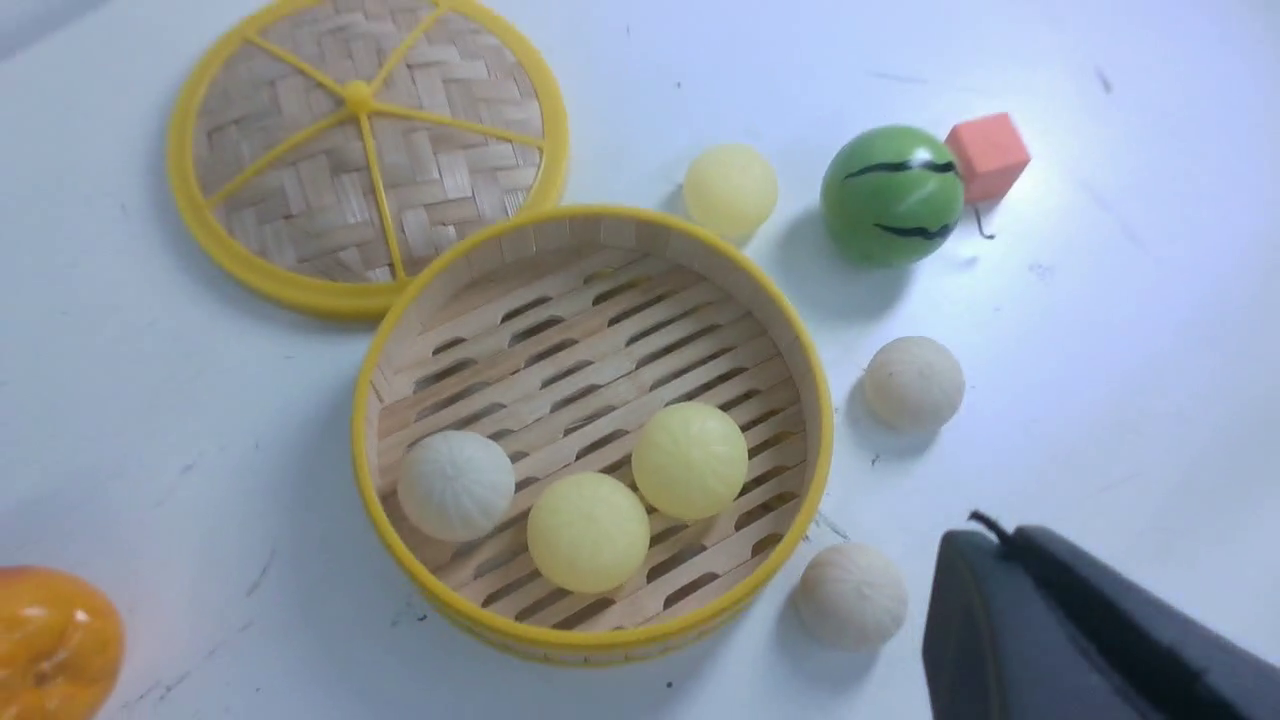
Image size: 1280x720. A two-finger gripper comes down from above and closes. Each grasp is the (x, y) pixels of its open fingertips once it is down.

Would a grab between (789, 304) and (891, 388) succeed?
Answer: No

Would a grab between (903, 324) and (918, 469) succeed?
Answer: Yes

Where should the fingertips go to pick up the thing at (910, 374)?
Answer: [[854, 350], [959, 438]]

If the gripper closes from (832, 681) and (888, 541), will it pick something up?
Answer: Yes

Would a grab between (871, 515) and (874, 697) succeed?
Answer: Yes

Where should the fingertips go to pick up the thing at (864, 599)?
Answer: [[825, 688], [891, 533]]

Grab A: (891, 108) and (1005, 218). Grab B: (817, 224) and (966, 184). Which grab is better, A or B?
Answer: B

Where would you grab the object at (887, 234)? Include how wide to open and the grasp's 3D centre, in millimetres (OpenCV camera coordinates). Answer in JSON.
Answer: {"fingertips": [[813, 165], [971, 219]], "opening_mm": 90, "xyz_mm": [134, -98, 493]}

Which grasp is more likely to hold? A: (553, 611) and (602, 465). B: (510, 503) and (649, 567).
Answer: A

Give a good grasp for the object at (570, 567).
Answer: [[515, 545], [659, 530]]

